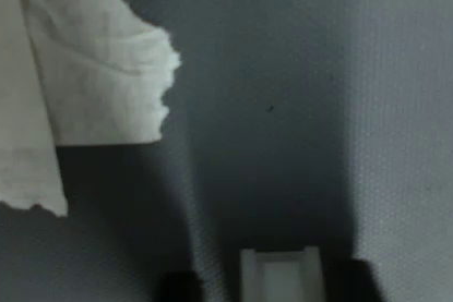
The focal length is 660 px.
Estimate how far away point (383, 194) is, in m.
0.096
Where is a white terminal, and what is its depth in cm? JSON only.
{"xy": [279, 285], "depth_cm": 9.5}
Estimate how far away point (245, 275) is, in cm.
9.8
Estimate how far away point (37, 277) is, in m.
0.103
